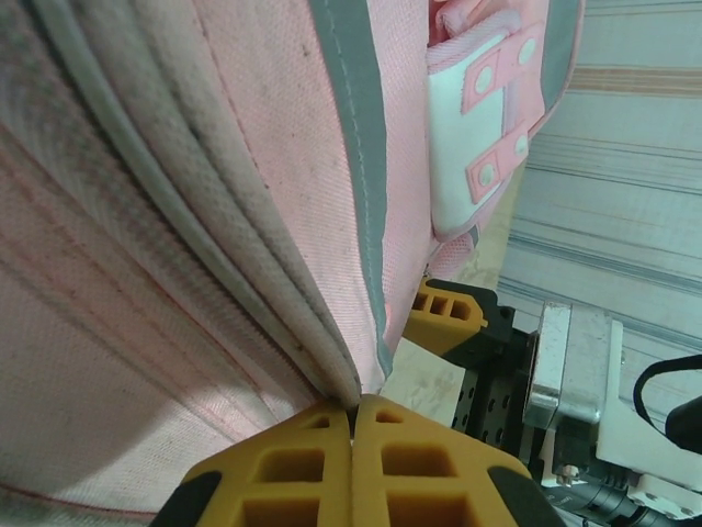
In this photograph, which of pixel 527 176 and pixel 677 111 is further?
pixel 527 176

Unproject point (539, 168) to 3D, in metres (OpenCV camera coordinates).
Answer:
(0.271, -0.134, 0.604)

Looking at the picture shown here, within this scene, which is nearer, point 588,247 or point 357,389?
point 357,389

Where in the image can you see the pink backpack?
[165,275]

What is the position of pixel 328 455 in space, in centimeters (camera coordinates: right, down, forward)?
(-0.3, 3.0, 6.8)

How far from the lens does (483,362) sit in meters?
0.219

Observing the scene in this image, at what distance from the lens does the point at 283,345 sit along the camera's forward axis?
0.086 m

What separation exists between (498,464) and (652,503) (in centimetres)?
16.8

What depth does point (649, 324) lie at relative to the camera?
555 millimetres

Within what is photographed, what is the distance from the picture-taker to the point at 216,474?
0.063 meters

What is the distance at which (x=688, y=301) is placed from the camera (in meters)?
0.524

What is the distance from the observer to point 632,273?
556 mm

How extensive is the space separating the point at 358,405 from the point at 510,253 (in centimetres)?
62.2

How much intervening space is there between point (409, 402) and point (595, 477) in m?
0.295

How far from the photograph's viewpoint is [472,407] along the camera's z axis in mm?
212

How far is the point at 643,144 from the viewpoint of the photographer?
1.712 ft

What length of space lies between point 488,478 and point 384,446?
0.056 feet

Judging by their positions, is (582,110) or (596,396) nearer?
(596,396)
